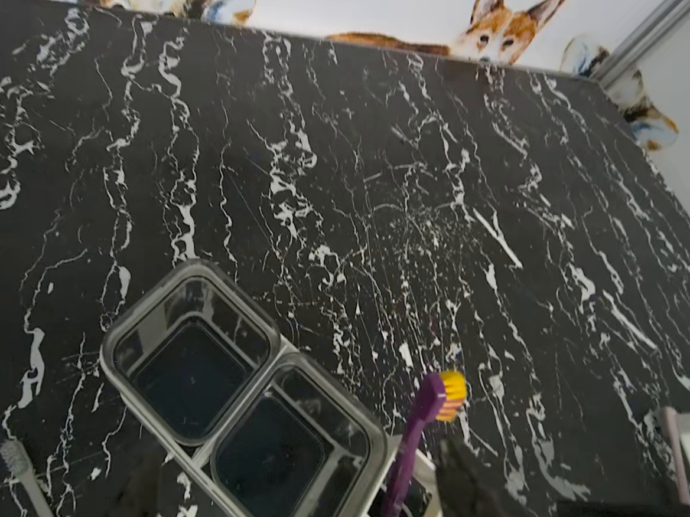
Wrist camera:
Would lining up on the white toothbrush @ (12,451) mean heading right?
no
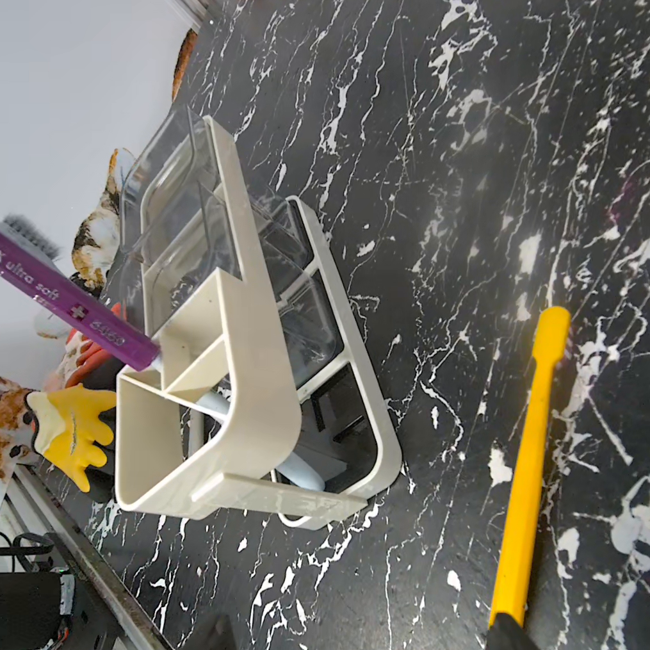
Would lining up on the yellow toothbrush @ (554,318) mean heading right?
yes
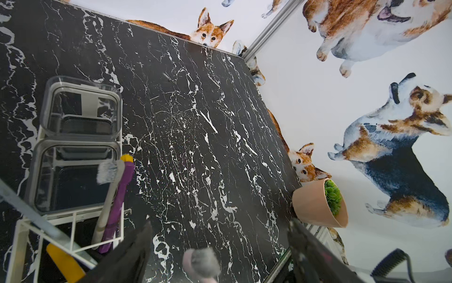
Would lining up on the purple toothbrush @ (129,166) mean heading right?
no
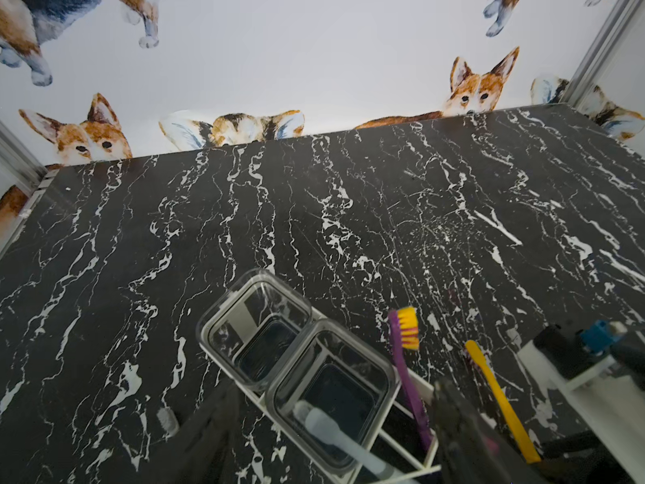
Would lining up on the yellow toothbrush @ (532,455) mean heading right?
yes
